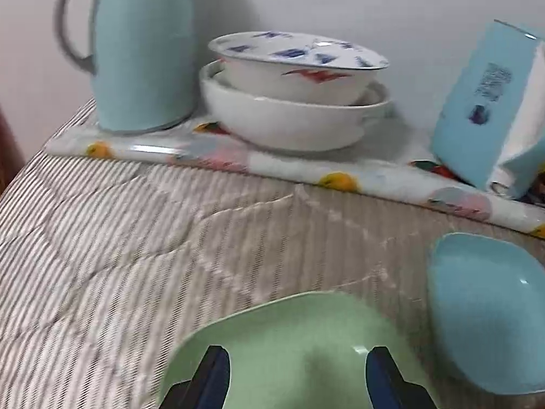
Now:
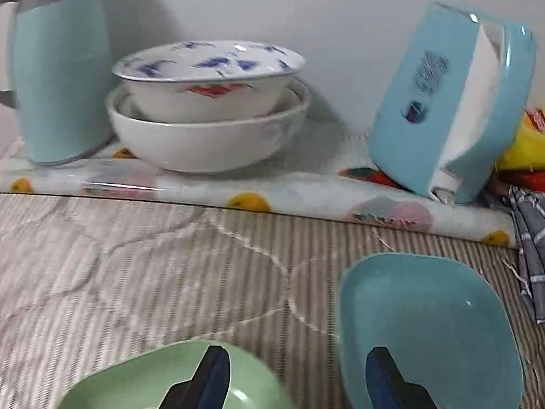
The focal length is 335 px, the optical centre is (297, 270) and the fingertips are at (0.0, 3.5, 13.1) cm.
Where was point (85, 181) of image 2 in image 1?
[174, 149]
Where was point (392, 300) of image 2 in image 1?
[467, 275]
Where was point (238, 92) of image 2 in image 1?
[340, 80]
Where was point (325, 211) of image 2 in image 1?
[406, 195]
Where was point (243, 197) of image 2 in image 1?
[334, 177]
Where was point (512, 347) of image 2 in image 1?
out of view
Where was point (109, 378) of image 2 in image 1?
[214, 335]
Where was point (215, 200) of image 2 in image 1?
[307, 177]
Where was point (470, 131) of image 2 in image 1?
[526, 135]
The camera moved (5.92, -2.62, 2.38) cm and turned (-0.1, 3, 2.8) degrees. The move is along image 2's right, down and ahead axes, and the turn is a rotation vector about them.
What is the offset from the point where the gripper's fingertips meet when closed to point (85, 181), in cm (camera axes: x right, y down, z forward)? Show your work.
In image 1: (174, 149)
Lens distortion: too large to triangulate
Depth by eye ≈ 25.8 cm
Right of the camera ≈ -19.7 cm
Down from the camera ≈ -8.3 cm
From the fingertips = (right, down, depth) − fingertips = (-19.7, -8.3, 25.8) − (0.0, 3.5, 13.1) = (-19.7, -11.8, 12.7) cm
Would closing now pinch that exact spot? no
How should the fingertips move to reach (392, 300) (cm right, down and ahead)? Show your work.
In image 1: (467, 275)
Lens distortion: too large to triangulate
Depth by eye ≈ 24.9 cm
Right of the camera ≈ 7.3 cm
Down from the camera ≈ 2.3 cm
From the fingertips = (right, down, depth) − fingertips = (7.3, 2.3, 24.9) − (0.0, 3.5, 13.1) = (7.3, -1.2, 11.8) cm
Would closing now pinch that exact spot? no
